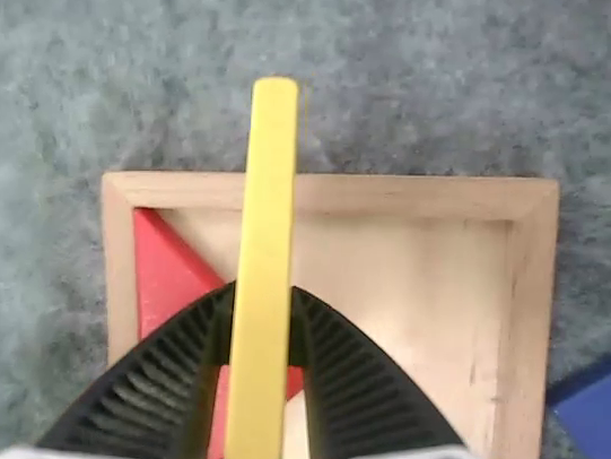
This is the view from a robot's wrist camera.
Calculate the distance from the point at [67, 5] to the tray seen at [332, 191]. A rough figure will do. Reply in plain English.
Estimated: 10 centimetres.
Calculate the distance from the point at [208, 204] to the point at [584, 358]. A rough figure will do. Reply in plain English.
Estimated: 11 centimetres.
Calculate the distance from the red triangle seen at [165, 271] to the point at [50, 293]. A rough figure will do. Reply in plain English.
Estimated: 5 centimetres.
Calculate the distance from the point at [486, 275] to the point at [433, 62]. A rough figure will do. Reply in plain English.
Estimated: 6 centimetres.
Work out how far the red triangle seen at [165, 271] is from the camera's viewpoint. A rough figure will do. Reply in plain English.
The depth is 15 centimetres.
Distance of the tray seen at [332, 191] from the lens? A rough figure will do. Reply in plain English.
Around 14 centimetres.
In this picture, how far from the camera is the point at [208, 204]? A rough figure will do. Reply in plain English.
It's about 14 centimetres away.
